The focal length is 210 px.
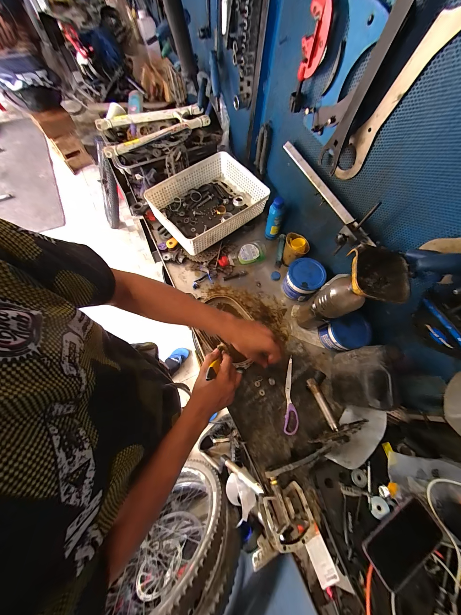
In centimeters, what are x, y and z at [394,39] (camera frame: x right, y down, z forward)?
(21.9, -35.8, 27.5)

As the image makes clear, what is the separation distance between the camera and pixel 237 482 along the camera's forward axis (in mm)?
893

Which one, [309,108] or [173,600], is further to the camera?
[173,600]

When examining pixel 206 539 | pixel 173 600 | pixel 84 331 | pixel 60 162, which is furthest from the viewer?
pixel 60 162

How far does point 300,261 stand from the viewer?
59.3 centimetres

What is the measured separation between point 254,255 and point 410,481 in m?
0.663

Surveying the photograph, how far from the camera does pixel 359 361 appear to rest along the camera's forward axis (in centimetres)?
46.8

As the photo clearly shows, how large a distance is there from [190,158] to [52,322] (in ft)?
2.757

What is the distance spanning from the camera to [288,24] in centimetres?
41.2

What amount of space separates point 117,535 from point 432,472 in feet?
1.963

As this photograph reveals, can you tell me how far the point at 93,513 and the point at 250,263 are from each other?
0.642 m

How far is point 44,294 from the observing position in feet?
0.749

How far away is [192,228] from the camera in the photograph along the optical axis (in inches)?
26.89

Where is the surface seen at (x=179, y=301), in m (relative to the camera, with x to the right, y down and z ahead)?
(-0.103, -0.011, 0.415)

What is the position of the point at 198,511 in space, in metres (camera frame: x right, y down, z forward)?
(-0.168, 1.078, 1.085)

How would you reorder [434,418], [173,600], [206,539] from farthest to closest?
[206,539] → [173,600] → [434,418]

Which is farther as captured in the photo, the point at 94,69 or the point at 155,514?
the point at 94,69

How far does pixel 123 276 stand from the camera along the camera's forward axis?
388mm

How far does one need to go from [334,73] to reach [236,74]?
37.8 centimetres

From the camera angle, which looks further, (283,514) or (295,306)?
(295,306)

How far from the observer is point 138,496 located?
328mm

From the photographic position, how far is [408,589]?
0.390m

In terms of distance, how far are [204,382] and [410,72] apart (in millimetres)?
592
